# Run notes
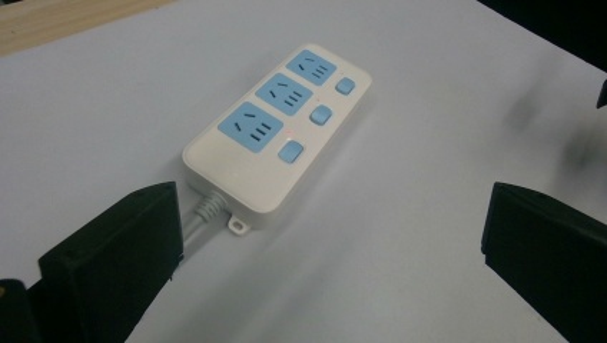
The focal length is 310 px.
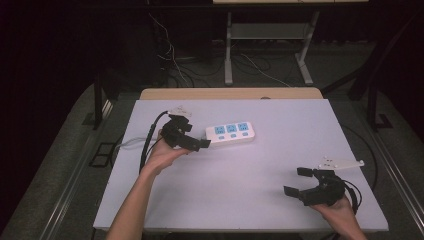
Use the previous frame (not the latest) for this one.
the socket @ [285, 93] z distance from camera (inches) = 9.3
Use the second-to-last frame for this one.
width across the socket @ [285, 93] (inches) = 1.3
